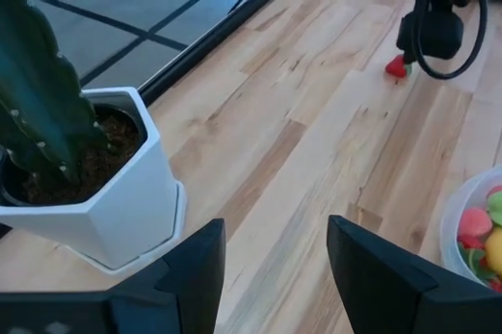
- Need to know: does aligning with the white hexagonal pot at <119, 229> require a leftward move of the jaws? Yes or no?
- Yes.
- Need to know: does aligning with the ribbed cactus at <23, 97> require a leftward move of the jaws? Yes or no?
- Yes.
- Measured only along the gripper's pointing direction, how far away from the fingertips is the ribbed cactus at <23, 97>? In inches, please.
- It's 3.4 in.
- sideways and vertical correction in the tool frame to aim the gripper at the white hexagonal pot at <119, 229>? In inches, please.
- Move 4.4 in left and 2.8 in down.
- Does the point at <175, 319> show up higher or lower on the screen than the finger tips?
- In the picture, the point at <175, 319> appears lower than the finger tips.
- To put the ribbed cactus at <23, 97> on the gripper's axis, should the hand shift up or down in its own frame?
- It's up in the gripper's frame.
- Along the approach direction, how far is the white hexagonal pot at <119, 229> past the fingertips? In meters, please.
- 0.123 m or so.
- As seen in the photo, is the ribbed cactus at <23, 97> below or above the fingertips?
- The ribbed cactus at <23, 97> appears above the fingertips in the photo.
